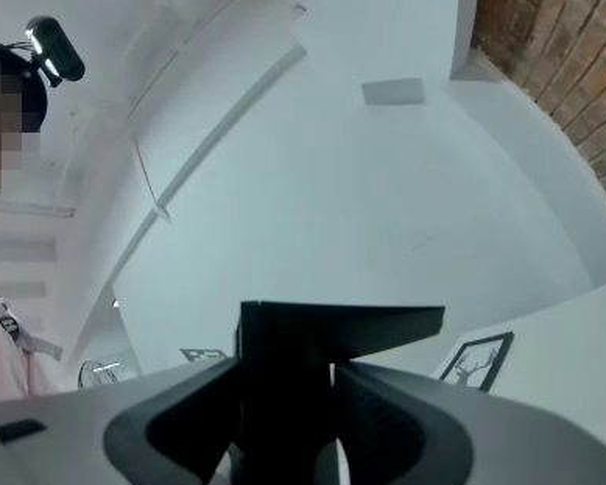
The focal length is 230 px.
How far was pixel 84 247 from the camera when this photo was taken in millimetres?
1899

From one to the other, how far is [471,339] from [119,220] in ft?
7.271

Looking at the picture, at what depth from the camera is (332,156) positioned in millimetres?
944

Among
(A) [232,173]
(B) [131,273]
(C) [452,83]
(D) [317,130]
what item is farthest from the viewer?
(B) [131,273]

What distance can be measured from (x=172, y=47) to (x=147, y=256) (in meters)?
1.632

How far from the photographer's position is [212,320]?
116.7 centimetres

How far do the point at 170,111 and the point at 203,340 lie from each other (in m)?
1.509

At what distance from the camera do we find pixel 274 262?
1026 millimetres

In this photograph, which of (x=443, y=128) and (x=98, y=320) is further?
(x=98, y=320)

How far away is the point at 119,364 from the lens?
8.296 ft

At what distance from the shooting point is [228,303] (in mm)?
1123

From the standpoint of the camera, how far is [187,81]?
129.3 cm

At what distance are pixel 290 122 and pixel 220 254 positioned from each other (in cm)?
73.8

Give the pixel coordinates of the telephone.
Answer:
(287, 440)

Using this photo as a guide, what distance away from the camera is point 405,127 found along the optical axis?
828 mm

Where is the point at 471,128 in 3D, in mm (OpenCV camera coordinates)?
(580, -384, 675)

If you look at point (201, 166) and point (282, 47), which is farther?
point (201, 166)

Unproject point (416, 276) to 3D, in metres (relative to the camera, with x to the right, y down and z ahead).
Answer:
(0.403, 0.120, 0.793)
